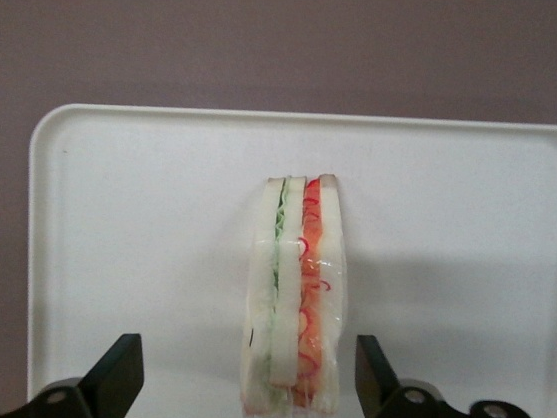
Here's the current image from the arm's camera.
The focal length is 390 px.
Compare the depth of the tray near x=138, y=223 and the sandwich near x=293, y=303; which is closer to the camera? The sandwich.
Compare the depth of point x=324, y=227 and point x=9, y=167; which is closer to the camera? Point x=324, y=227.
Compare the depth of point x=260, y=219 and point x=187, y=367; which is closer to the camera? Point x=260, y=219.
depth from camera for point x=186, y=332 27.0 cm.
